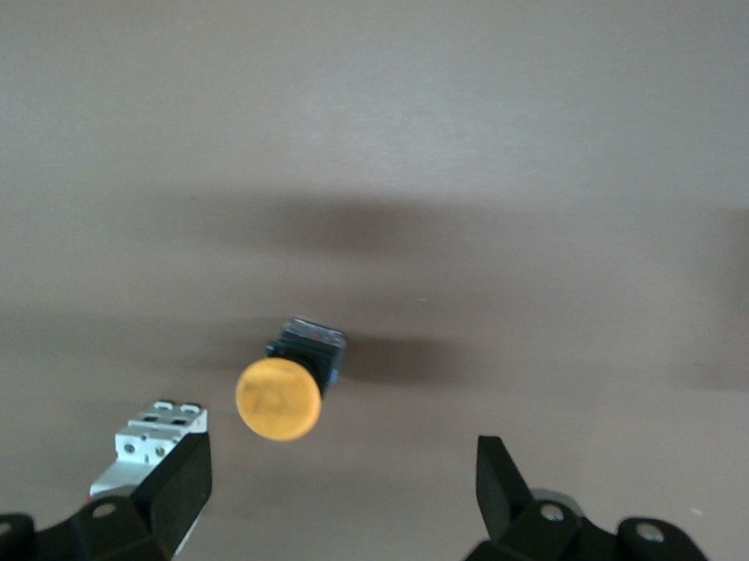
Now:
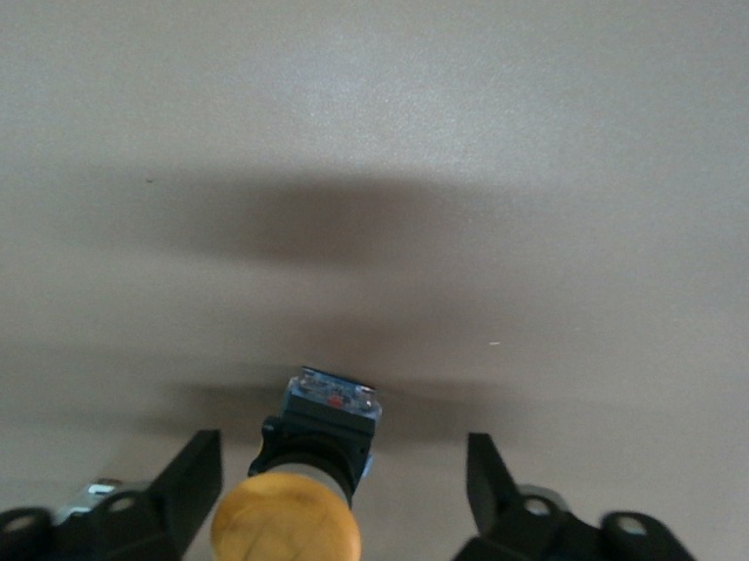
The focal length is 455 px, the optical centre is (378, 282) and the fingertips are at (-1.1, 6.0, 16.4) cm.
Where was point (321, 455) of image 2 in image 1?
[303, 360]
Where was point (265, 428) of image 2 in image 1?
[268, 348]
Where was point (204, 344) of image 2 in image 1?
[232, 306]
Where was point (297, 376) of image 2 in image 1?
[290, 323]
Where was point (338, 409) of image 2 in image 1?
[315, 340]
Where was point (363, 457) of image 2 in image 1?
[329, 366]
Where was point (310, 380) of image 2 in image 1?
[298, 325]
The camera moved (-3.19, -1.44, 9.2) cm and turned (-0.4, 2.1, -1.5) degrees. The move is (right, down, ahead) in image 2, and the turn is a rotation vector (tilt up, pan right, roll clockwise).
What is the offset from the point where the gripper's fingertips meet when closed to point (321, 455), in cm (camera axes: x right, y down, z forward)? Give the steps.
Same point in image 1: (303, 360)
Lens distortion: small
With the camera's turn undone = (303, 360) rotated by (0.4, -2.1, 1.5) degrees = (284, 355)
Parallax in y = 355 - 455 = -100 px
Pixels from centre = 355 - 282 = 73 px
Depth = (focal length * move down - pixels from centre * move ahead) / parallax = (455 * (-1.44) - 73 * 9.2) / (-100) = (-655.2 - 671.6) / (-100) = -1326.8 / (-100) = 13.3 cm
Right of the camera = (x - centre x) * depth / focal length = (321 - 378) * 13.3 / 455 = -1.7 cm
Down from the camera = (y - centre y) * depth / focal length = (455 - 282) * 13.3 / 455 = 5.1 cm
Offset = (right, down, depth) - fingertips = (-1.7, 5.1, 13.3) - (-1.1, 6.0, 16.4) = (-0.6, -0.9, -3.1) cm
Would closing now pinch that exact spot? maybe
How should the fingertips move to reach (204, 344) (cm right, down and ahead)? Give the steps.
Same point in image 1: (232, 306)
Lens distortion: small
With the camera's turn undone = (232, 306) rotated by (0.4, -2.1, 1.5) degrees = (213, 299)
Parallax in y = 299 - 344 = -45 px
Pixels from centre = 299 - 282 = 17 px
Depth = (focal length * move down - pixels from centre * move ahead) / parallax = (455 * (-1.44) - 17 * 9.2) / (-45) = (-655.2 - 156.4) / (-45) = -811.6 / (-45) = 18.0 cm
Right of the camera = (x - centre x) * depth / focal length = (204 - 378) * 18.0 / 455 = -6.9 cm
Down from the camera = (y - centre y) * depth / focal length = (344 - 282) * 18.0 / 455 = 2.5 cm
Offset = (right, down, depth) - fingertips = (-6.9, 2.5, 18.0) - (-1.1, 6.0, 16.4) = (-5.8, -3.5, 1.6) cm
Would closing now pinch that exact spot? no
